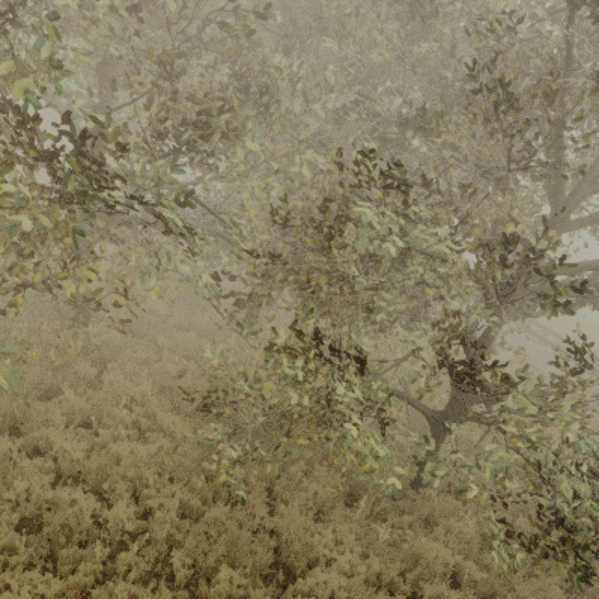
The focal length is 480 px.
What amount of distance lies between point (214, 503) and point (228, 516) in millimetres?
532

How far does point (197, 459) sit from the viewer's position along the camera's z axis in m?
7.04

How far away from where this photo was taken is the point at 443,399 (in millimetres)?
11815

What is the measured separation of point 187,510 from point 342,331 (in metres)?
3.50

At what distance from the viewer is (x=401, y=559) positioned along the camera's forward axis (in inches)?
271

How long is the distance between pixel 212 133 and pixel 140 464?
15.2 ft

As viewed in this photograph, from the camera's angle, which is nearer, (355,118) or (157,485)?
(157,485)

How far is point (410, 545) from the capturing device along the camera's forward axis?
265 inches

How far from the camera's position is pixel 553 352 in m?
17.8

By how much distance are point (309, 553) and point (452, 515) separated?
112 inches

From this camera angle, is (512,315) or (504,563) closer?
(504,563)

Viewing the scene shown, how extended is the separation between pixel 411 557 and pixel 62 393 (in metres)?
6.33

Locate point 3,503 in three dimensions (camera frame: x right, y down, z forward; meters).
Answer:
(-3.76, 2.60, 5.75)

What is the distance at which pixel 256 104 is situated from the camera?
751 centimetres

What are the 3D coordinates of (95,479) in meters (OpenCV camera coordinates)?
(-2.88, 2.55, 6.47)

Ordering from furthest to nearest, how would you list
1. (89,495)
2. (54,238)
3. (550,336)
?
(550,336) > (89,495) > (54,238)

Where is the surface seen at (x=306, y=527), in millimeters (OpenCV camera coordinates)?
(91, 3352, 6794)

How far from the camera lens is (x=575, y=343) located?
216 inches

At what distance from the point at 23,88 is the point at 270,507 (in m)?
6.33

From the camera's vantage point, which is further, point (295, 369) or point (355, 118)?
point (355, 118)

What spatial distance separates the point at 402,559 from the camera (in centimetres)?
688

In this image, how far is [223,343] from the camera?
6.39 meters

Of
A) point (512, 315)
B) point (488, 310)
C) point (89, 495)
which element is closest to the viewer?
point (488, 310)
